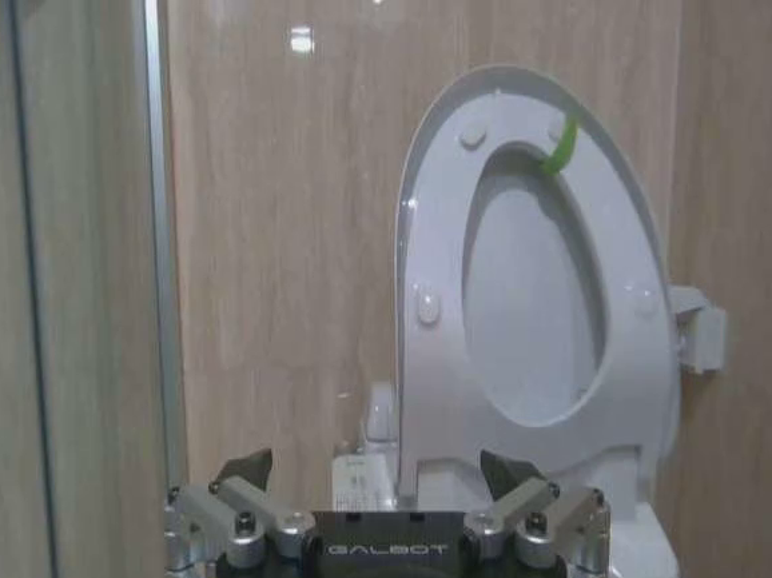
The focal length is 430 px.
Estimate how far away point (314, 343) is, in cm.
91.2
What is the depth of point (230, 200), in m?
0.884
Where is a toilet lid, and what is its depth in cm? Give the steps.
Pixel: (538, 354)
Endpoints: (397, 281), (663, 275)
Size in the image = sqrt((663 - 397)**2 + (281 - 275)**2) = 266 px
Actual size ~ 37.2 cm
Depth = focal length * actual size / size in the image = 430 * 37.2 / 266 = 60.1 cm
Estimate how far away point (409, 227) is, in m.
0.604
